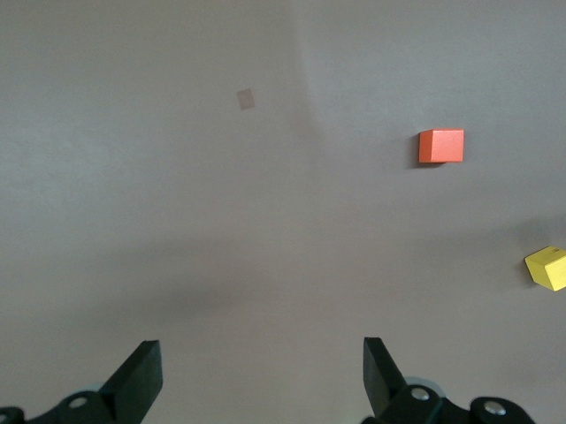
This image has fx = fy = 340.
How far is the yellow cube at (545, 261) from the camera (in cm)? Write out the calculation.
Actual span ~ 6.7 cm
Endpoints: (545, 247), (545, 287)
Apparent span = 287 - 247 = 40 px
Depth = focal length * actual span / apparent span = 340 * 6.7 / 40 = 57.0 cm
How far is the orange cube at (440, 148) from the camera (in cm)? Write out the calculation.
Actual span ~ 5.0 cm
Endpoints: (440, 129), (441, 163)
Apparent span = sqrt((441 - 440)**2 + (163 - 129)**2) = 34 px
Depth = focal length * actual span / apparent span = 340 * 5.0 / 34 = 50.0 cm
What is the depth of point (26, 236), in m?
0.566
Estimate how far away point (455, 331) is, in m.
0.609
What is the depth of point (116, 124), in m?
0.539
